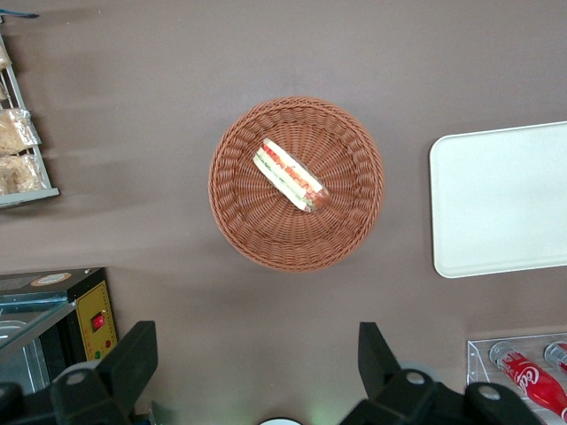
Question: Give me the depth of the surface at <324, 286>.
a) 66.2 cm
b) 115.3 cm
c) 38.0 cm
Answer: a)

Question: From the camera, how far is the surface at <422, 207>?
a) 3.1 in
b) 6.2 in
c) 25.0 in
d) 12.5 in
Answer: c)

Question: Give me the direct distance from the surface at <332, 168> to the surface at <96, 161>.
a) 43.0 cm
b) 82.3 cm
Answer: a)

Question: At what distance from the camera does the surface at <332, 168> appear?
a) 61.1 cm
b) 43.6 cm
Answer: a)

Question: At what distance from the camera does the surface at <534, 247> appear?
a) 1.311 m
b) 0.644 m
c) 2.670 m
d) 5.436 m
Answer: b)

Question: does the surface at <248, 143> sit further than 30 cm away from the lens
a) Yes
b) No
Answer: a)

